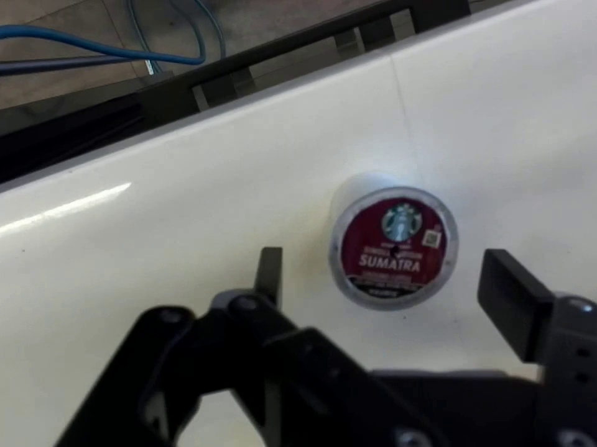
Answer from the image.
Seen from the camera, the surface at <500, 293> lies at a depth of 146 millimeters.
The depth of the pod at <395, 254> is 189 millimeters.
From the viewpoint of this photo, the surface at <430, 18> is 296 millimeters away.
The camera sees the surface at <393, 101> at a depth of 192 millimeters.
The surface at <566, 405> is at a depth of 77 millimeters.
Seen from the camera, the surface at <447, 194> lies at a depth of 208 millimeters.
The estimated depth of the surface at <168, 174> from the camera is 201 millimeters.
